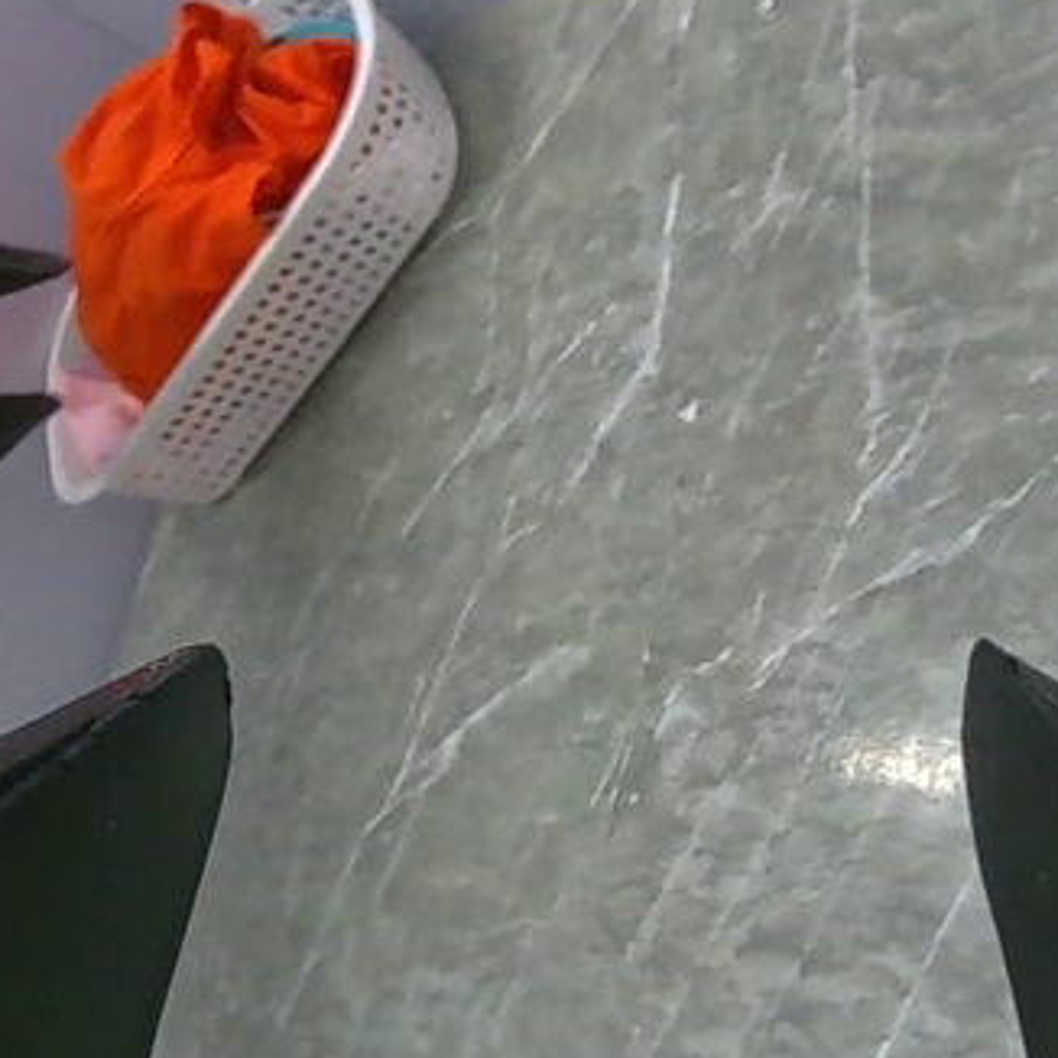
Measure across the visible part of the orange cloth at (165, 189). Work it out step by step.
True span: about 19.6 cm
Endpoints: (78, 315), (265, 46)
Apparent span = sqrt((265 - 78)^2 + (315 - 46)^2) = 328 px
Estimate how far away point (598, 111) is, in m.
0.652
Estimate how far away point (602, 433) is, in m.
0.570
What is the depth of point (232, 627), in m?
0.759
